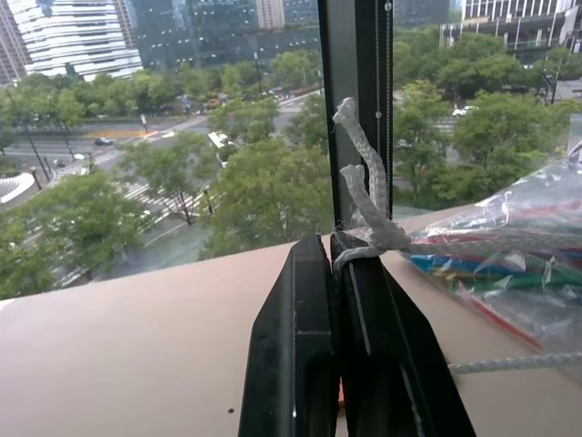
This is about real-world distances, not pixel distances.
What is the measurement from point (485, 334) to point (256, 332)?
0.336m

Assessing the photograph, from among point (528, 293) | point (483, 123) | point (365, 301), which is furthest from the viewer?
point (483, 123)

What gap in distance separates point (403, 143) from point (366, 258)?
3.401 feet

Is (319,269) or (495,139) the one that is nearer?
(319,269)

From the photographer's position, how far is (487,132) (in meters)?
1.016

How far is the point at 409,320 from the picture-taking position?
6.6cm

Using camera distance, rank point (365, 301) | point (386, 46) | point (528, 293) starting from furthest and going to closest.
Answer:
point (386, 46), point (528, 293), point (365, 301)

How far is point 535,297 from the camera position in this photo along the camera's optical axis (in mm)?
327

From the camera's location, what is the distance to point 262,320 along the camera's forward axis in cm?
6.7

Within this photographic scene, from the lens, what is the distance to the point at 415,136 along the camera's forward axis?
103.0 centimetres

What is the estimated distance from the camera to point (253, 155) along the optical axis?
41.35 inches

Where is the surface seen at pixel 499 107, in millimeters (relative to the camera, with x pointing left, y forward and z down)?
(-585, 992, -315)

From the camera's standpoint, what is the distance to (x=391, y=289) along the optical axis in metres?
0.070

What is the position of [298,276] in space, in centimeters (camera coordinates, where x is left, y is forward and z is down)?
(-0.2, 7.4, 1.2)

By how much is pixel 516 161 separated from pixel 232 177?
821mm

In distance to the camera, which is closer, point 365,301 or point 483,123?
point 365,301

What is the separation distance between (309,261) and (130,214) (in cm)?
104.0

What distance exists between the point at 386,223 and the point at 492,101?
1101mm

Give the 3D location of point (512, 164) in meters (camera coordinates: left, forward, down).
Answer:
(-0.634, 1.014, -0.160)

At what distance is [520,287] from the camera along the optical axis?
0.338 meters

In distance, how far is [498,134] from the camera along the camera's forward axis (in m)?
1.016

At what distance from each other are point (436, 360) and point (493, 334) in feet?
1.064
